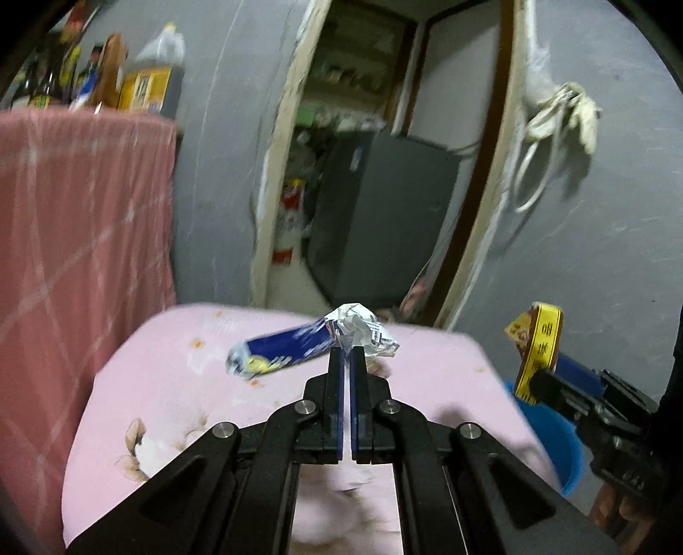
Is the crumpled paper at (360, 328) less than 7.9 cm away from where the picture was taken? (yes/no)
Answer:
No
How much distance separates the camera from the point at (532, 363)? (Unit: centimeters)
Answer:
11.5 cm
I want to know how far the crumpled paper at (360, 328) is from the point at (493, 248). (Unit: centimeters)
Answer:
88.6 cm
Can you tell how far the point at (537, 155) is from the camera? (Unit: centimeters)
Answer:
62.3 cm
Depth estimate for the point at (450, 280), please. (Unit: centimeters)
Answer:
93.9 cm
